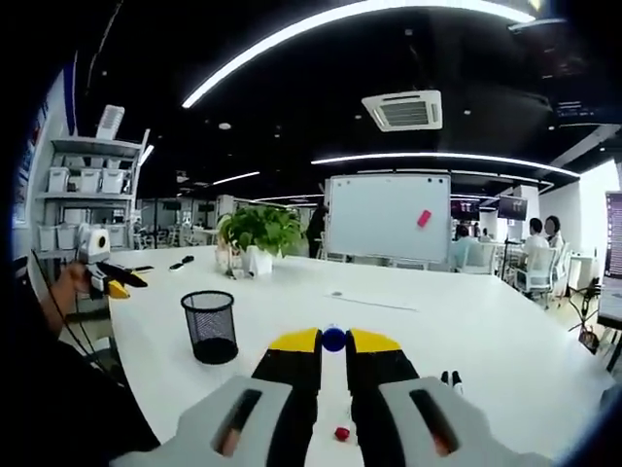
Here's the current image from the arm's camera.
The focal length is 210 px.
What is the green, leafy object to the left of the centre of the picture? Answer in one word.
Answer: Plant
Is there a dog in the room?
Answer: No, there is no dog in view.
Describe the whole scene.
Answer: A gripper with yellow tips is held over a large white table in an open office with a black ceiling and long strip lights. Another gripper is held in a hand at the left, near a shelving unit with white bins. People are sitting in the background on the right.
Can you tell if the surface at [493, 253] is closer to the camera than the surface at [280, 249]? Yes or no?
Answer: no
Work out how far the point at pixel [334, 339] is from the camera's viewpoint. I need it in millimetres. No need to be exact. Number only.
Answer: 105
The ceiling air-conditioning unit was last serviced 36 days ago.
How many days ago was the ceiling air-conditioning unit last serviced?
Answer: 36 days ago
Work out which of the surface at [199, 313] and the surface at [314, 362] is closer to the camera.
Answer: surface at [314, 362]
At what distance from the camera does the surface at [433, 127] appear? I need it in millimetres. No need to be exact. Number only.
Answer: 2349
